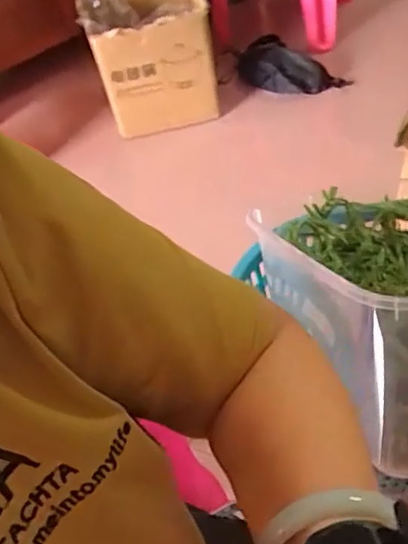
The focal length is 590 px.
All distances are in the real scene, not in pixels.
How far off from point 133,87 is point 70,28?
317 millimetres

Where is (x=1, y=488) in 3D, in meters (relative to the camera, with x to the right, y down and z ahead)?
(-0.077, 0.083, 0.228)

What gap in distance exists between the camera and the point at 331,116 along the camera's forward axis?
1.665 metres

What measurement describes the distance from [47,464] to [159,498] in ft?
0.255

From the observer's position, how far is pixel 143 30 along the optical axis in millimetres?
1445

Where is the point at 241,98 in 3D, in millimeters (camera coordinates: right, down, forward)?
(114, -501, 1760)

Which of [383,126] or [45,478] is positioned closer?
[45,478]

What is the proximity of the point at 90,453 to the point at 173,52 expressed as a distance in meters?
1.435

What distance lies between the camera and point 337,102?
64.64 inches

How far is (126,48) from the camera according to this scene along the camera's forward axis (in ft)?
4.899

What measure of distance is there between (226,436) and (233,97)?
62.20 inches

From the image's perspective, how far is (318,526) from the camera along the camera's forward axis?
0.711ft

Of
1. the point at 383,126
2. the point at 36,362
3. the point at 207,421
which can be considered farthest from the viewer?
the point at 383,126

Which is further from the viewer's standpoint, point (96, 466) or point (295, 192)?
point (295, 192)

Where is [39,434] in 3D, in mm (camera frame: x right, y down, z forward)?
(-64, 65, 236)

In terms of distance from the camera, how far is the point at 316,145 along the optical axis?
1721 mm

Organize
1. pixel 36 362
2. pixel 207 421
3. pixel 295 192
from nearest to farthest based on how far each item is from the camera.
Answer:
pixel 36 362, pixel 207 421, pixel 295 192

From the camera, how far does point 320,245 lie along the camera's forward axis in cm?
92.3

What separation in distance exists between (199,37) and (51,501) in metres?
1.441

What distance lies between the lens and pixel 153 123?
1.664m

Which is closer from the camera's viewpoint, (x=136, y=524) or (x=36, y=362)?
(x=36, y=362)

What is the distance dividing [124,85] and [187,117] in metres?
0.174

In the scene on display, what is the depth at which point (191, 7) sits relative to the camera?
1577mm
